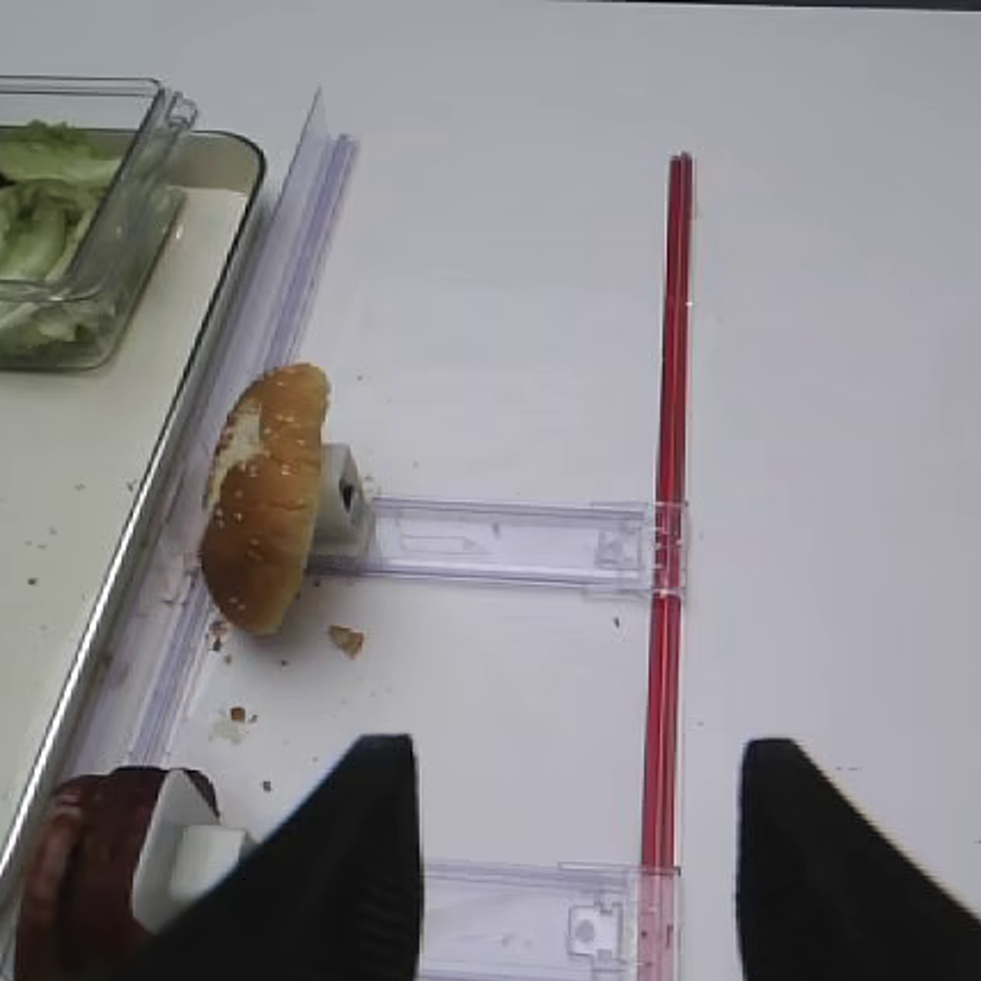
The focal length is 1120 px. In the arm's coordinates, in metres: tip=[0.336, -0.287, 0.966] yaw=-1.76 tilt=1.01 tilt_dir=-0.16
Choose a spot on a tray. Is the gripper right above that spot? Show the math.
Tray: pixel (3, 493)
Where the gripper would land: below the image
Gap right in the image ≈ -0.225 m
Gap up in the image ≈ 0.211 m
Image right, in the arm's axes = (cos(yaw), sin(yaw)) = (cos(-1.76), sin(-1.76)) = (-0.188, -0.982)
Image up, in the arm's axes = (-sin(yaw), cos(yaw)) = (0.982, -0.188)
Move = gap right · image right + gap up · image up = -0.225 · (-0.188, -0.982) + 0.211 · (0.982, -0.188) = (0.250, 0.181) m
New position = tip + move = (0.336, -0.287) + (0.250, 0.181) = (0.586, -0.106) m
Length of the move = √(0.250² + 0.181²) = 0.309 m
Lined up (within 0.02 m)? 0.309 ≥ 0.02, so no
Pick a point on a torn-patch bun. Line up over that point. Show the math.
Torn-patch bun: pixel (262, 498)
Where the gripper would land: below the image
Gap right in the image ≈ -0.101 m
Gap up in the image ≈ 0.158 m
Image right, in the arm's axes = (cos(yaw), sin(yaw)) = (cos(-1.76), sin(-1.76)) = (-0.188, -0.982)
Image up, in the arm's axes = (-sin(yaw), cos(yaw)) = (0.982, -0.188)
Move = gap right · image right + gap up · image up = -0.101 · (-0.188, -0.982) + 0.158 · (0.982, -0.188) = (0.174, 0.069) m
New position = tip + move = (0.336, -0.287) + (0.174, 0.069) = (0.510, -0.218) m
Length of the move = √(0.174² + 0.069²) = 0.187 m
Lined up before the move (within 0.02 m)? 0.187 ≥ 0.02, so no
